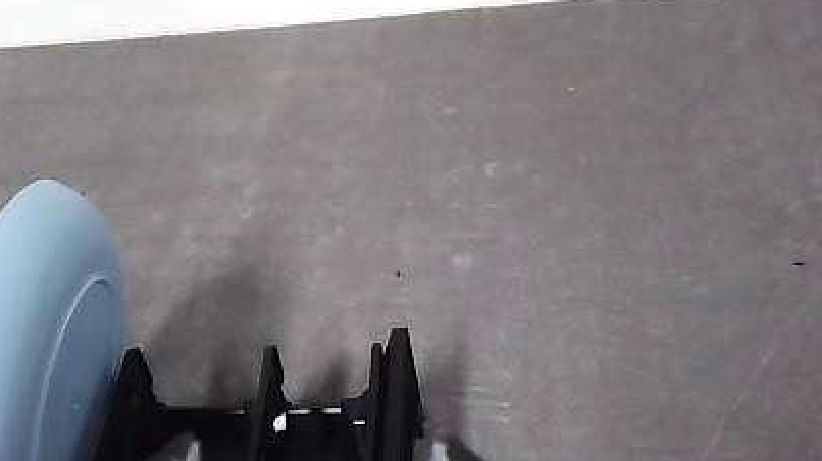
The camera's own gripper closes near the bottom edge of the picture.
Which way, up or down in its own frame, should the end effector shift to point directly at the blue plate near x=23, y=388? Down
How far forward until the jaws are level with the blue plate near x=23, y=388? 0.183 m
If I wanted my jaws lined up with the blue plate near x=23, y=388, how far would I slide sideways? Left by 0.106 m
